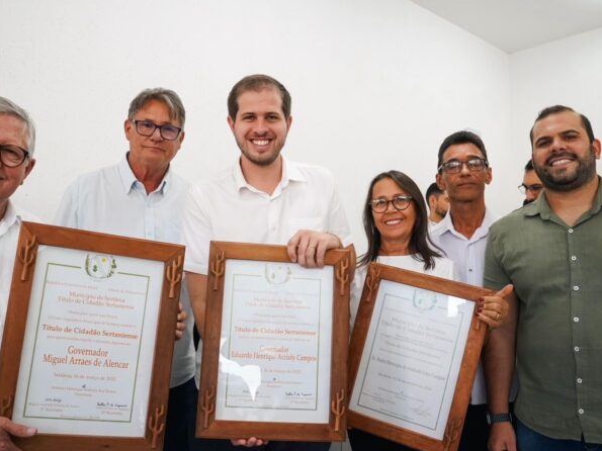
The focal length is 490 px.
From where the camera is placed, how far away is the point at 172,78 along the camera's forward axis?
9.57 feet

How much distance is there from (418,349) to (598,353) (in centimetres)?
70

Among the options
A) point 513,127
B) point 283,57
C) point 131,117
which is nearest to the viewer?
point 131,117

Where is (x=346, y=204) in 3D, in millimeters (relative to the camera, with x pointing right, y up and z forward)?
(371, 170, 4047)

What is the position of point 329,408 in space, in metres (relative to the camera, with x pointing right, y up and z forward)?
(0.08, -0.51, 1.38)

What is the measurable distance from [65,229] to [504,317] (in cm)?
134

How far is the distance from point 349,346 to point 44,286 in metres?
0.92

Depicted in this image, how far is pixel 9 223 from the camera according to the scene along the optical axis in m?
1.34

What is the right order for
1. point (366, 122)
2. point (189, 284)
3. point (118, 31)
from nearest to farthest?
point (189, 284) < point (118, 31) < point (366, 122)

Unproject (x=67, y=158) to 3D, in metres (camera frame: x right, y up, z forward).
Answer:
(-1.22, 0.35, 2.49)

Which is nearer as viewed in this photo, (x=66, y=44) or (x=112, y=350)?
(x=112, y=350)

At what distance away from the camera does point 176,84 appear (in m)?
2.94

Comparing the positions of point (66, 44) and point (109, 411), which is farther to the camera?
point (66, 44)

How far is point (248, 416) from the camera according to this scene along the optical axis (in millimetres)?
1329

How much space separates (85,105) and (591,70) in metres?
5.15

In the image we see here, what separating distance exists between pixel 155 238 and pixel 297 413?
1070 mm

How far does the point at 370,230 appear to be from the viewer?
6.97 ft

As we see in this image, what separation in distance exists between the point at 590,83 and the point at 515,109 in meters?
0.78

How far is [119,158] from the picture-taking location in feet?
8.80

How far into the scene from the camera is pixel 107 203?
6.91 ft

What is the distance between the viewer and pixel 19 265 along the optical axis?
3.82 feet

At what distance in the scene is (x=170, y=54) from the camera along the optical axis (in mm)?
2904
